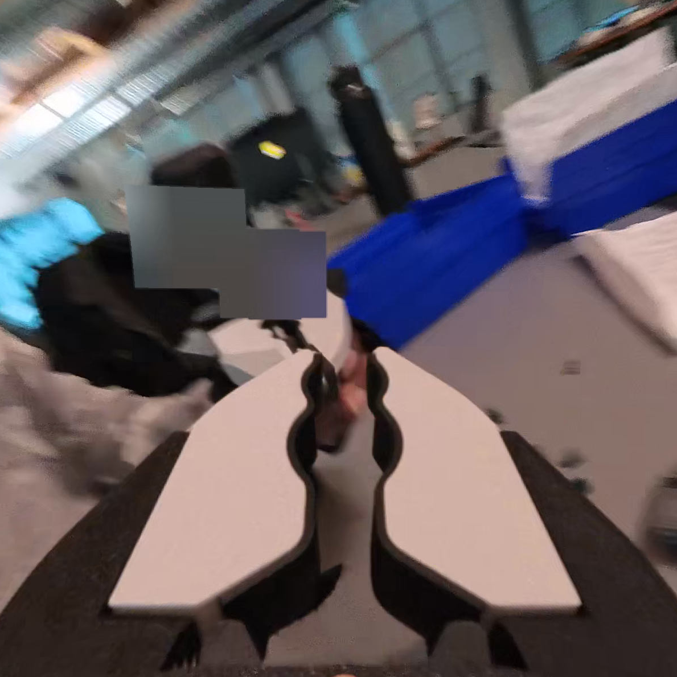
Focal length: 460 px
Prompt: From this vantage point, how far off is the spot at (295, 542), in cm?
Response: 6.9 centimeters.

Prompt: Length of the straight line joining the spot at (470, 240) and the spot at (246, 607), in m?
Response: Roughly 0.566 meters in a straight line.

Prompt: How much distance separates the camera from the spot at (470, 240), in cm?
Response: The camera is 57.8 centimeters from the spot at (470, 240).

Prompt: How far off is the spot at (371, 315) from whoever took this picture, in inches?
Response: Its depth is about 20.1 inches.

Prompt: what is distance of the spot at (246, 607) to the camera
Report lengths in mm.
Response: The camera is 63 millimeters from the spot at (246, 607).

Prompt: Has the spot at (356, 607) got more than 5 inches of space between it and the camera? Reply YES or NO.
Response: YES

